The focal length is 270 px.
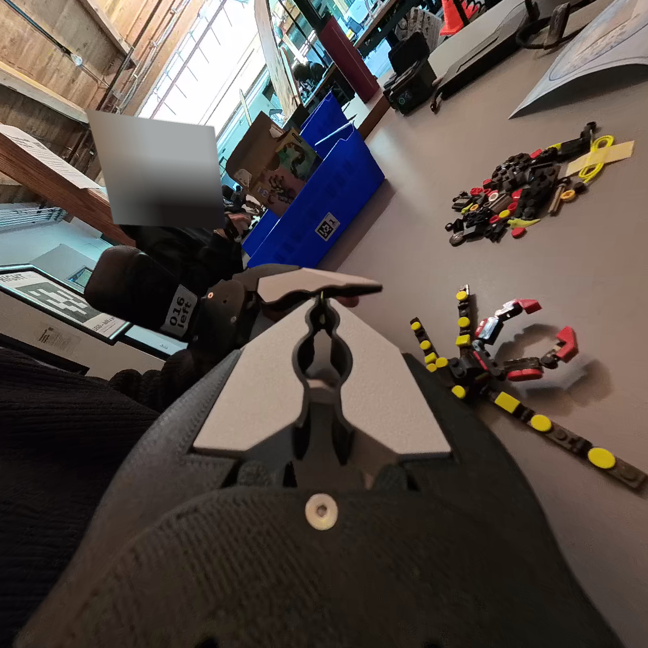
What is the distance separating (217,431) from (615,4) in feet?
1.52

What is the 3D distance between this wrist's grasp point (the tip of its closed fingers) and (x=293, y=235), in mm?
340

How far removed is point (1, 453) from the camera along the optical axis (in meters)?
0.20

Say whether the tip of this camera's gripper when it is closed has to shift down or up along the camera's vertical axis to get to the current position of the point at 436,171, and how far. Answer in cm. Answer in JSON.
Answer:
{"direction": "up", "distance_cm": 18.8}

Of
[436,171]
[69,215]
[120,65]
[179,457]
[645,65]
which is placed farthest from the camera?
[69,215]

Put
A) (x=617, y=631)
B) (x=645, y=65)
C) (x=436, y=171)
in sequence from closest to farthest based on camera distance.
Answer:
1. (x=617, y=631)
2. (x=645, y=65)
3. (x=436, y=171)

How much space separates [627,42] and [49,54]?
18.732ft

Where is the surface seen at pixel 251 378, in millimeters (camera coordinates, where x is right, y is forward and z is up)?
(-22, 84, -17)

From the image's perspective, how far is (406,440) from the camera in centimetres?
6.6

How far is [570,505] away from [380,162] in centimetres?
58.4

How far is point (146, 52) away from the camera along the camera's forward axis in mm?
4347

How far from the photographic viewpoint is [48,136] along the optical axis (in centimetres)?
399.7

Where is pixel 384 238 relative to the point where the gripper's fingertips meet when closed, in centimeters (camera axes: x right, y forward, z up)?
(8.3, 21.8, 10.2)

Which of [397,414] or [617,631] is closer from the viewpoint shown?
[397,414]

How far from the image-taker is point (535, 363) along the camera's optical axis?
0.14m

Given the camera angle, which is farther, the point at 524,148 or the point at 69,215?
the point at 69,215

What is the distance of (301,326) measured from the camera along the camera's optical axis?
4.23 inches

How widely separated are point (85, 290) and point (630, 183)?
34.7 cm

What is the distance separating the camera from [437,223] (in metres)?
0.30

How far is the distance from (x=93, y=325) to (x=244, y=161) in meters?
0.61

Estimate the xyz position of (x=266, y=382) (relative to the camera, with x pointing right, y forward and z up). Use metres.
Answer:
(-0.017, 0.082, -0.018)

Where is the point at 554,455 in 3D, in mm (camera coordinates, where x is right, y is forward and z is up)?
(114, 134, -65)

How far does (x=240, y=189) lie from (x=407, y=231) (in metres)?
1.15

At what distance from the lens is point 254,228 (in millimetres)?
623

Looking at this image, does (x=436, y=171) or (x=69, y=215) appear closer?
(x=436, y=171)

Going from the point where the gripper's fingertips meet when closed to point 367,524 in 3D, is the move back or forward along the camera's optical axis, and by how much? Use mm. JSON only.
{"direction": "back", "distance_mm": 104}

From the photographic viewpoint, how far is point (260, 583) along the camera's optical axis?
0.04 m
